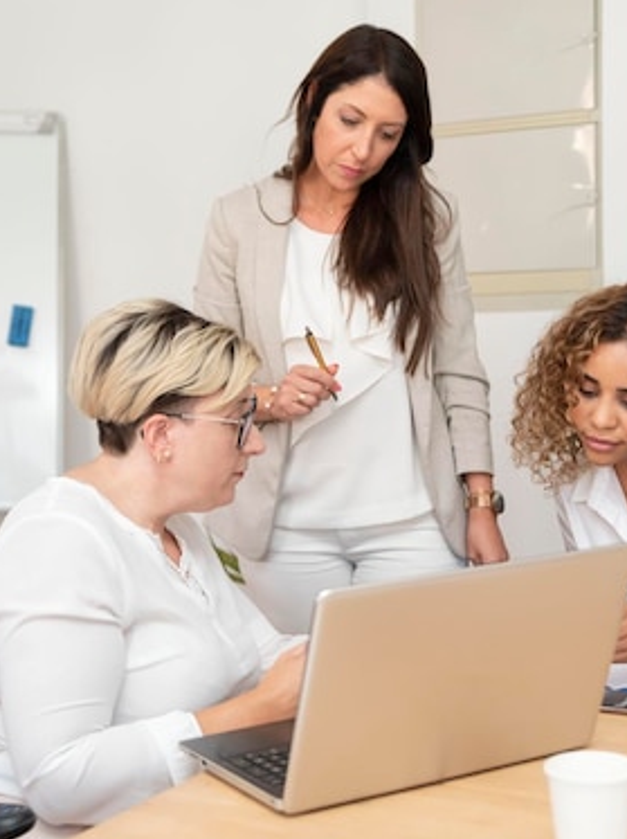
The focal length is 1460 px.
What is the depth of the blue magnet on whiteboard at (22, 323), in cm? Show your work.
Edge pixels: (23, 304), (17, 347)
Physical size ≈ 11.5 cm
Size in pixels = √((23 − 17)² + (347 − 304)²) = 43 px
Distance = focal length × physical size / size in pixels = 1460 × 11.5 / 43 = 390.5 cm
